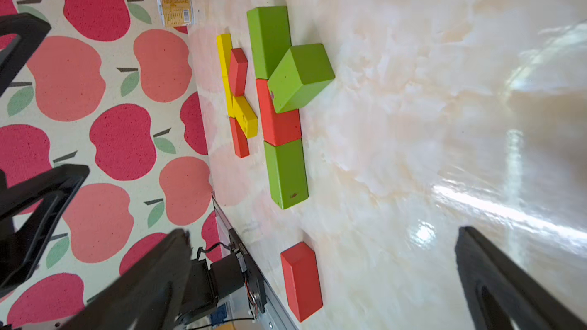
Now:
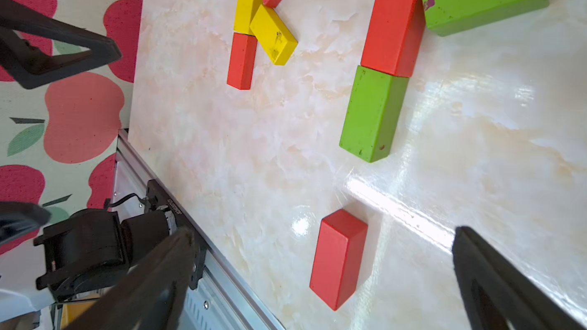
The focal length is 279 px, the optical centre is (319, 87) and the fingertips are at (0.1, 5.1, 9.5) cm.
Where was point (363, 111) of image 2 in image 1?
[272, 173]
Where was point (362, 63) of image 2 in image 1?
[264, 138]
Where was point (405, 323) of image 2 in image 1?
[347, 328]
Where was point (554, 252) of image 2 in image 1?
[386, 265]
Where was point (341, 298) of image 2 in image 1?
[305, 312]
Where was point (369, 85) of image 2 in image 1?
[269, 154]
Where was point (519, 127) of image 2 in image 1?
[348, 168]
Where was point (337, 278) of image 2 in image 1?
[296, 296]
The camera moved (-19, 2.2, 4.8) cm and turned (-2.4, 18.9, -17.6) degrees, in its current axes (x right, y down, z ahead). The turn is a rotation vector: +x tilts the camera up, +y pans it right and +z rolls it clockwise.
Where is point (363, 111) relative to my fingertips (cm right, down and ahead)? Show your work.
In image 1: (272, 173)
Lens distortion: small
Without the rotation = (272, 173) rotated by (2.4, -18.9, 17.6) degrees = (144, 136)
Disparity in x = 144 - 363 = -219 px
Pixels from centre = 144 - 319 = -175 px
Depth = (focal length · move right - pixels from centre · move ahead) / disparity = (279 · (-19) - (-175) · 4.8) / (-219) = (-5301 - (-840)) / (-219) = -4461 / (-219) = 20.4 cm
Right of the camera = (x - centre x) · depth / focal length = (363 - 319) · 20.4 / 279 = 3.2 cm
Down from the camera = (y - centre y) · depth / focal length = (111 - 87) · 20.4 / 279 = 1.8 cm
Offset = (right, down, depth) - fingertips = (3.2, 1.8, 20.4) - (0.1, 5.1, 9.5) = (3.1, -3.3, 10.9) cm
Would the fingertips close on that exact spot? no
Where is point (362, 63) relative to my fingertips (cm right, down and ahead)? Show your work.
In image 1: (264, 138)
Lens distortion: small
Without the rotation = (264, 138) rotated by (2.4, -18.9, 17.6) degrees = (146, 95)
Disparity in x = 146 - 362 = -216 px
Pixels from centre = 146 - 319 = -173 px
Depth = (focal length · move right - pixels from centre · move ahead) / disparity = (279 · (-19) - (-173) · 4.8) / (-216) = (-5301 - (-830.4)) / (-216) = -4470.6 / (-216) = 20.7 cm
Right of the camera ≈ 3.2 cm
Down from the camera ≈ -1.6 cm
Offset = (right, down, depth) - fingertips = (3.2, -1.6, 20.7) - (0.1, 5.1, 9.5) = (3.1, -6.7, 11.2) cm
Would the fingertips close on that exact spot? no
